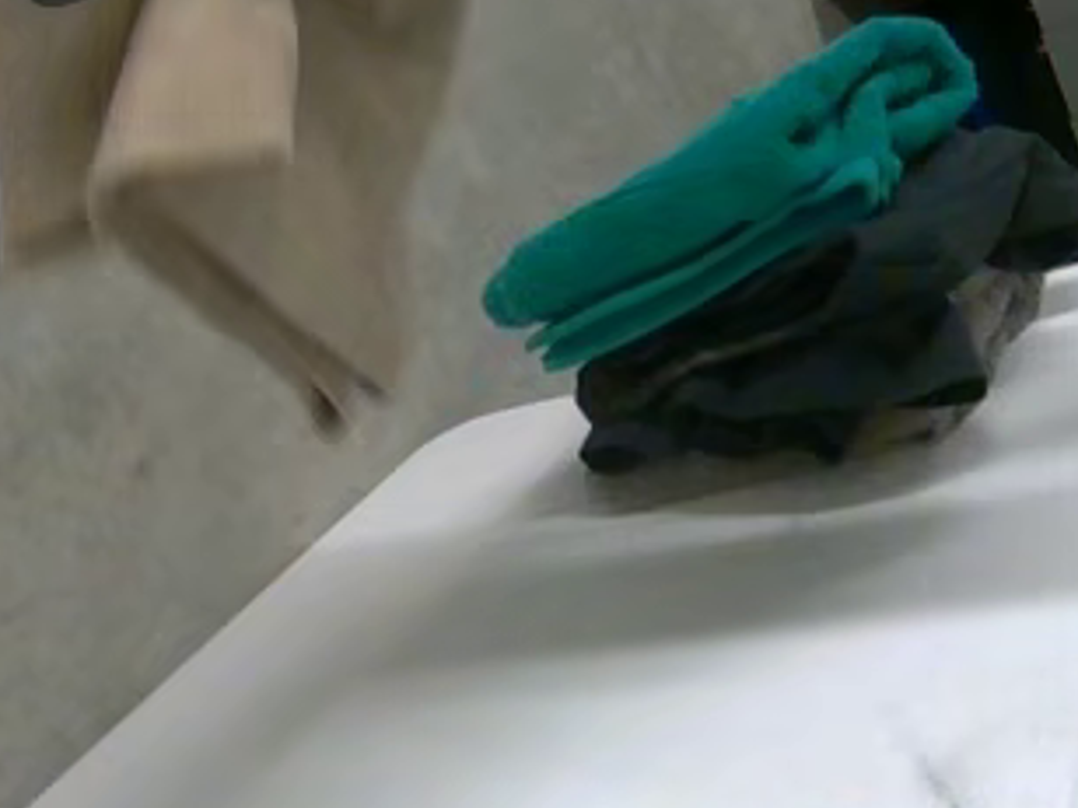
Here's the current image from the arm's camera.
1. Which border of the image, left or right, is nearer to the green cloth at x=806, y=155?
Right
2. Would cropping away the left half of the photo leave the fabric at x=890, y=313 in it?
Yes
